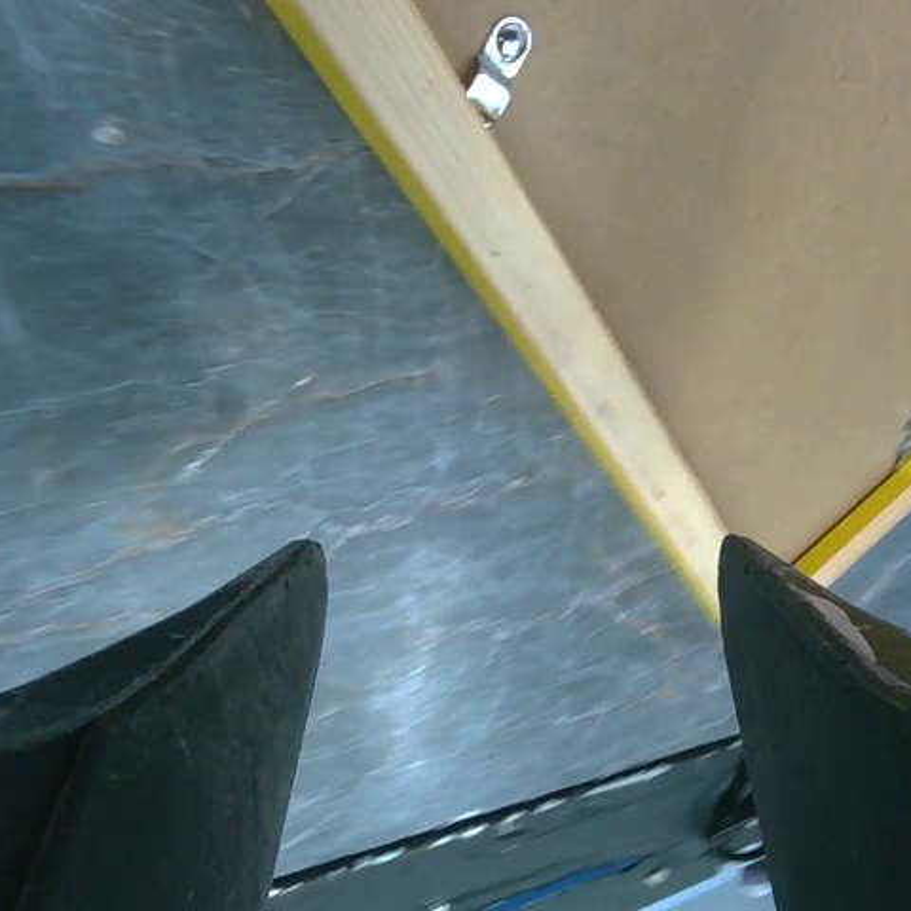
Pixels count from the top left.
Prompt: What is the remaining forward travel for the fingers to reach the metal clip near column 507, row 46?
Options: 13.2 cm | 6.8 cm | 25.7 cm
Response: 6.8 cm

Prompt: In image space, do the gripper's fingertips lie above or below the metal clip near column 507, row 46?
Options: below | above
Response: below

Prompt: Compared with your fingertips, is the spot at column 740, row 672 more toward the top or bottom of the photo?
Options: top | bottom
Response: bottom

